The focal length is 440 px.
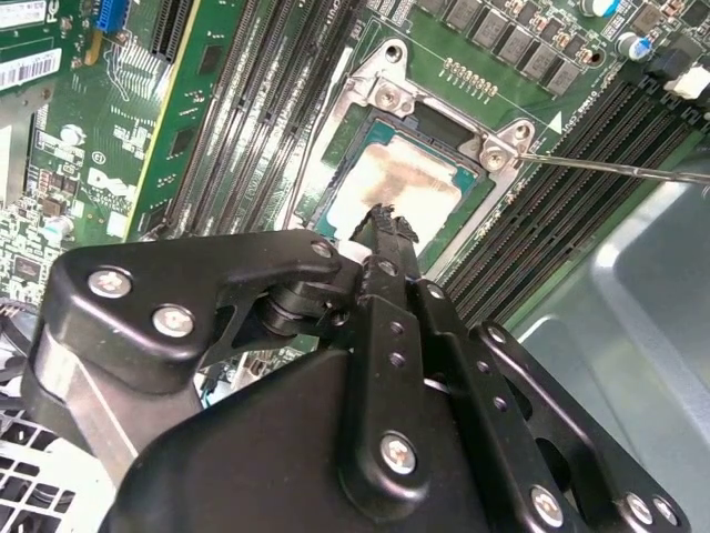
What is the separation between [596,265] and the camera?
19.1 cm

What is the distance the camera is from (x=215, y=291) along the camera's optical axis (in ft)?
0.263

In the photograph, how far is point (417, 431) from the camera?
6.8 centimetres

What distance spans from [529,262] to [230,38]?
148mm

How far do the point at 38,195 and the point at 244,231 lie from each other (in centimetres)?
8.7

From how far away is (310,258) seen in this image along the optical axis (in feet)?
0.345

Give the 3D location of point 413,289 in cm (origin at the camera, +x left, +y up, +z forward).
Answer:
(-1.7, -0.7, 12.4)

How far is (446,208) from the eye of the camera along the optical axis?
174mm

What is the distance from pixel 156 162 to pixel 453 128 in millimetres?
104

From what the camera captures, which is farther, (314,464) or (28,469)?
(28,469)

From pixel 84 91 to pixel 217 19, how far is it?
0.066 metres

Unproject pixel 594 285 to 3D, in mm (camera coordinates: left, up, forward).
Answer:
(-104, -9, 188)

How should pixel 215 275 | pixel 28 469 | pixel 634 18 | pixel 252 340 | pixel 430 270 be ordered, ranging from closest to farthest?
pixel 215 275 → pixel 252 340 → pixel 634 18 → pixel 430 270 → pixel 28 469

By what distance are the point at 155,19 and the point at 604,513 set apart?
6.94 inches

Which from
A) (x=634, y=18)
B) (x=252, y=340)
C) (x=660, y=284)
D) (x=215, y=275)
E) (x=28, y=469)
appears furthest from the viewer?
(x=28, y=469)

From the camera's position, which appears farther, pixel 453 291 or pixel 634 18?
pixel 453 291

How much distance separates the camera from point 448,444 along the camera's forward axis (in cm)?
7.8

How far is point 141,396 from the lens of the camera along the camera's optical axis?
2.54 inches

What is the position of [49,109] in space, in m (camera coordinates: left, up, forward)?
(0.112, 0.057, 0.161)

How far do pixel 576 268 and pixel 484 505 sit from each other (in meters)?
0.155

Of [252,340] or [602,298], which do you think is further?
[602,298]

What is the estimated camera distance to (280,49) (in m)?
0.147

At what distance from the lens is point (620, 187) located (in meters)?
0.174
